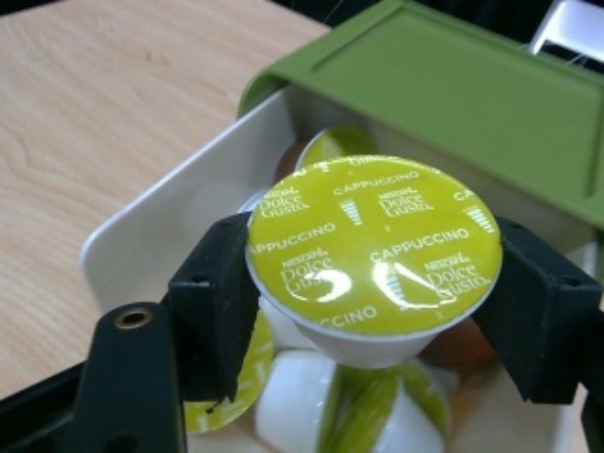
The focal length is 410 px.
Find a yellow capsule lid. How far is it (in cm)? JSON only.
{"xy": [374, 250], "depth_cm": 7.8}
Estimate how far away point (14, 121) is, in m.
0.306
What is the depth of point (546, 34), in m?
1.446
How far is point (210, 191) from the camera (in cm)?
16.1
